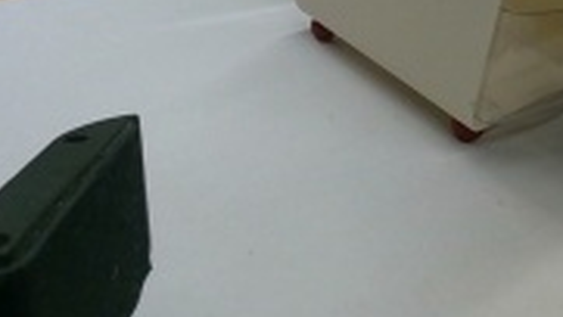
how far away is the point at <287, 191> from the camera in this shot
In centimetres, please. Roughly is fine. I'd estimate 31 cm.
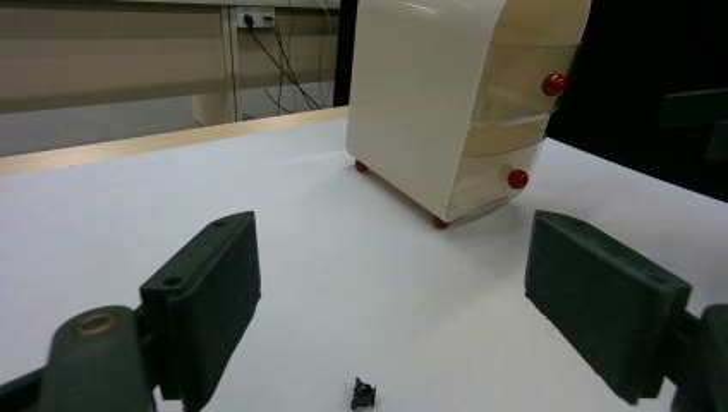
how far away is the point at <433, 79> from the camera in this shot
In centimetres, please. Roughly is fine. I'd estimate 29 cm.
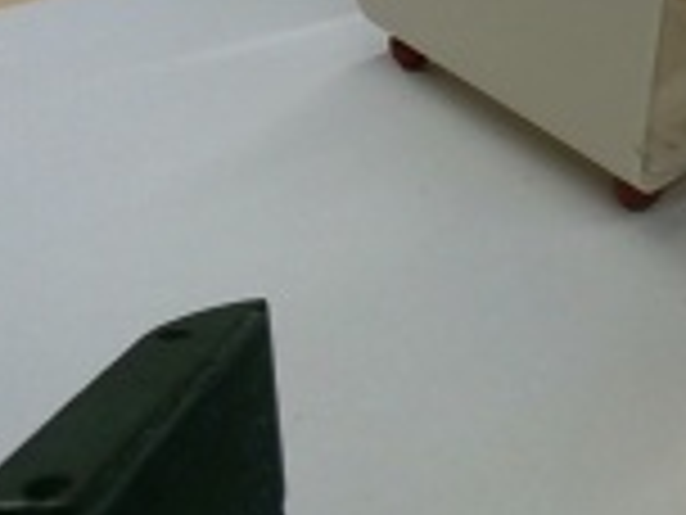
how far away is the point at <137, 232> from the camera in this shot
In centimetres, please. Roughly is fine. I'd estimate 33 cm.
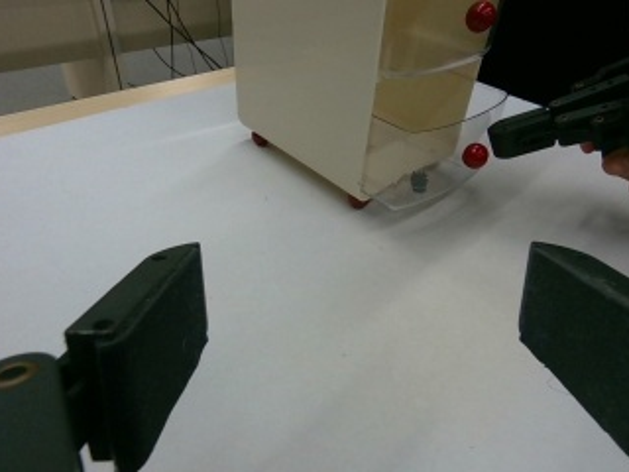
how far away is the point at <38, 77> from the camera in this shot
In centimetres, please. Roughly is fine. I'd estimate 160 cm.
